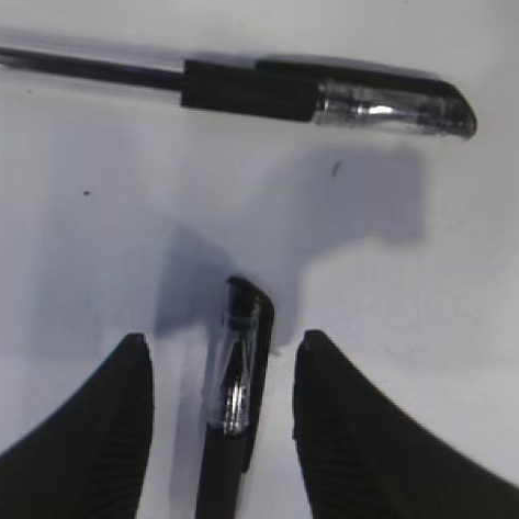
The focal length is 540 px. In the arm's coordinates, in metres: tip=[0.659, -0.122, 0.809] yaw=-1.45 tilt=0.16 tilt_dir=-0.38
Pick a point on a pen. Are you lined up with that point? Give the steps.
Pen: pixel (241, 349)
Going straight down, the gripper lands at: (217, 329)
Offset right in the image: about 0.005 m
Offset up in the image: about -0.005 m
Image right, in the arm's axes = (cos(yaw), sin(yaw)) = (cos(-1.45), sin(-1.45)) = (0.121, -0.993)
Image up, in the arm's axes = (-sin(yaw), cos(yaw)) = (0.993, 0.121)
Move = offset right * image right + offset up * image up = 0.005 * (0.121, -0.993) + (-0.005) * (0.993, 0.121) = (-0.004, -0.006) m
Target = tip + move = (0.659, -0.122) + (-0.004, -0.006) = (0.655, -0.128) m
Length of the move = sqrt((-0.004)^2 + (-0.006)^2) = 0.007 m
Lined up (within 0.02 m)? 0.007 < 0.02, so yes
